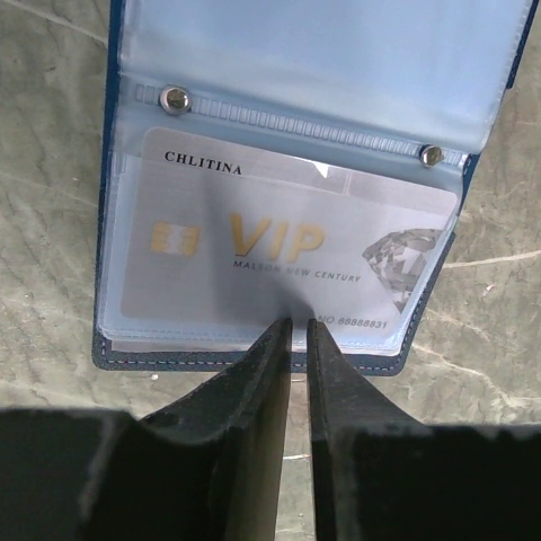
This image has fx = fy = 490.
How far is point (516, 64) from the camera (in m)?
0.138
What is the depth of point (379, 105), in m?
0.124
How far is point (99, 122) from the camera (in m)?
0.122
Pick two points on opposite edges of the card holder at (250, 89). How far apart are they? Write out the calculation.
Real span ≈ 9.8 cm
Edge pixels: (102, 180), (465, 188)
Span in pixels = √((465 − 102)² + (188 − 180)²) = 363 px
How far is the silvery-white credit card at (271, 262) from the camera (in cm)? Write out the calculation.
Real span ≈ 9.1 cm
Edge pixels: (115, 228), (418, 295)
Span in pixels = √((418 − 115)² + (295 − 228)²) = 310 px
Depth = focal length × real span / span in pixels = 490 × 9.1 / 310 = 14.4 cm
